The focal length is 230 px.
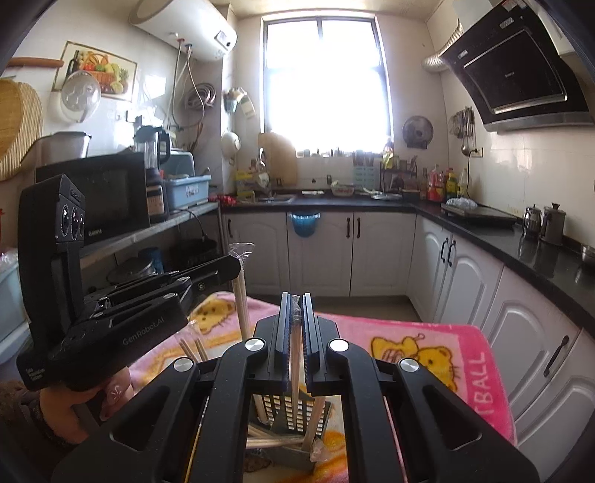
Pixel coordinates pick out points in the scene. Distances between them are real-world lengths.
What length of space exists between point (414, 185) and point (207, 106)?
5.646 feet

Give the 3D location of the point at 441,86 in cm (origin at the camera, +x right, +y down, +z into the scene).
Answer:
(134.3, -145.0, 138.5)

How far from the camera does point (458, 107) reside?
126.1 cm

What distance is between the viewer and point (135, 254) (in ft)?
3.52

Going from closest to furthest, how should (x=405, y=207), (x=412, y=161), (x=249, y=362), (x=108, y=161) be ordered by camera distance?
(x=249, y=362)
(x=108, y=161)
(x=405, y=207)
(x=412, y=161)

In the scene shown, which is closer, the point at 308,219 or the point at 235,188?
the point at 308,219

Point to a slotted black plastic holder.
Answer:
[280, 420]

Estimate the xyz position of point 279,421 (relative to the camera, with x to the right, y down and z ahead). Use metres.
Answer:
(-0.020, 0.228, 0.228)

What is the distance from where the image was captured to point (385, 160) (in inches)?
64.99

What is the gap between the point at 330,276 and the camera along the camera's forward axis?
149.4cm

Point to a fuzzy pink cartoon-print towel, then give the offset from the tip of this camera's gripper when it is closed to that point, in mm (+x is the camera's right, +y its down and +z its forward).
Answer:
[428,346], offset (306, 200, 297)

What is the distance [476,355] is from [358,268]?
1.10 meters

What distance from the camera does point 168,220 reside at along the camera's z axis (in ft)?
2.92

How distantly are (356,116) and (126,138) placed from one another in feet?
5.77

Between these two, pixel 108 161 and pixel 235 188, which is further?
pixel 235 188

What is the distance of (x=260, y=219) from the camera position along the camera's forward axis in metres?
1.42

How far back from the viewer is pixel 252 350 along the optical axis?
7.8 cm

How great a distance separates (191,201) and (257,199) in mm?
506

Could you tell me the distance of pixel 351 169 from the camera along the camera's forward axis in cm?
177.9
